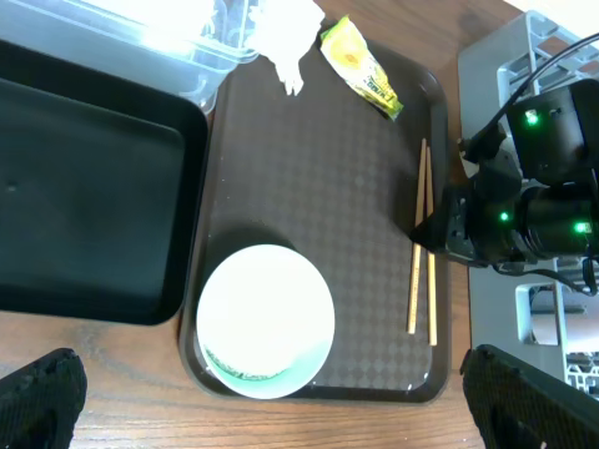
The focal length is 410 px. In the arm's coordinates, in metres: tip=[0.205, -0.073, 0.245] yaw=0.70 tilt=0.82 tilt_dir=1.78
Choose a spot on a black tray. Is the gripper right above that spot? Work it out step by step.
Black tray: at (39, 157)
Going straight down, the gripper lands at: (124, 336)
Offset right in the picture: about -0.075 m
Offset up in the picture: about 0.135 m
Picture right, in the arm's axes = (cos(yaw), sin(yaw)) = (cos(0.70), sin(0.70)) = (0.765, 0.644)
Picture up, in the arm's axes = (-sin(yaw), cos(yaw)) = (-0.644, 0.765)
Move = offset right * picture right + offset up * picture up = -0.075 * (0.765, 0.644) + 0.135 * (-0.644, 0.765) = (-0.144, 0.055) m
Target = tip + move = (0.205, -0.073) + (-0.144, 0.055) = (0.061, -0.018) m
Distance to move = sqrt((-0.144)^2 + 0.055^2) = 0.154 m
Lined up (within 0.02 m)? 0.154 >= 0.02, so no
